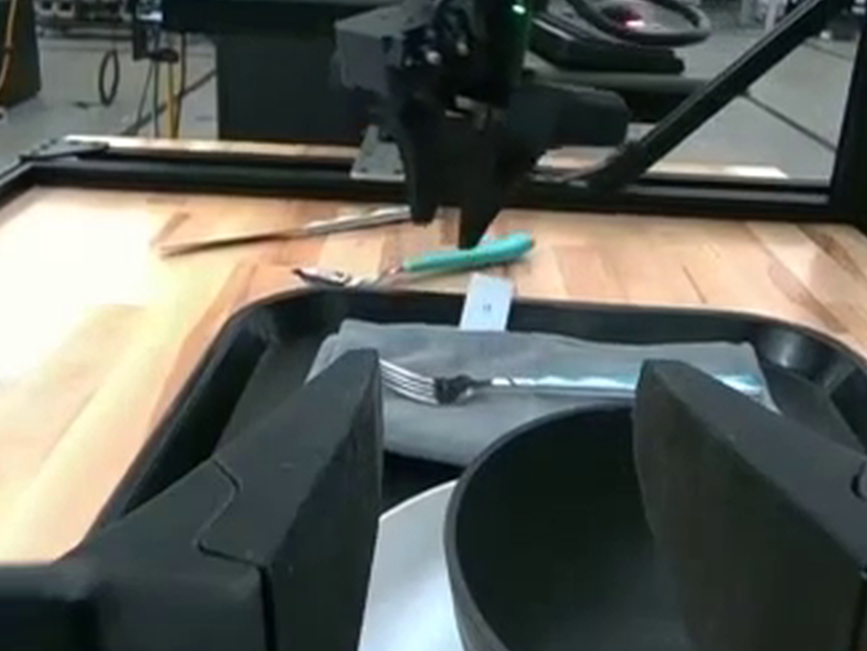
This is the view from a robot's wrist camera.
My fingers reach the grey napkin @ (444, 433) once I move 0.5 centimetres left, 17.4 centimetres down and 26.2 centimetres forward.
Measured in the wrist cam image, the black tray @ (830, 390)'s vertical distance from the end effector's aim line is 19.3 centimetres down.
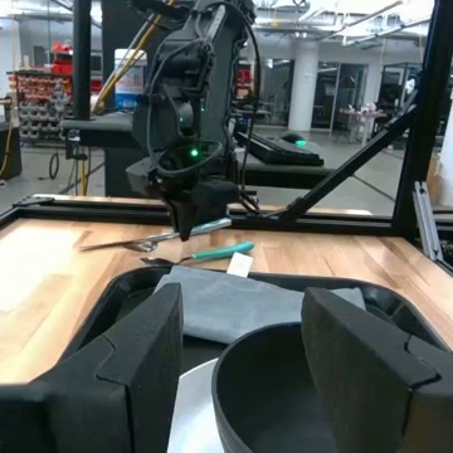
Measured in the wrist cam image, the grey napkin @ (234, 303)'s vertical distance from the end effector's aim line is 18.6 centimetres down.
